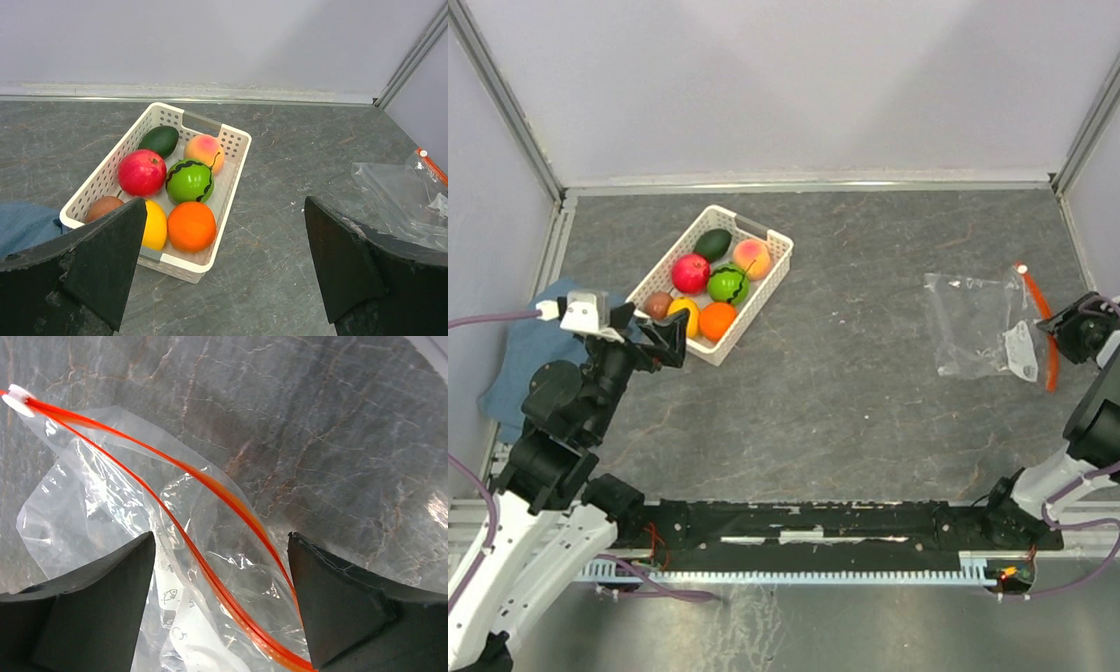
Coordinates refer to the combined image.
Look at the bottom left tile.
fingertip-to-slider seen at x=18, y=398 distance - 123 millimeters
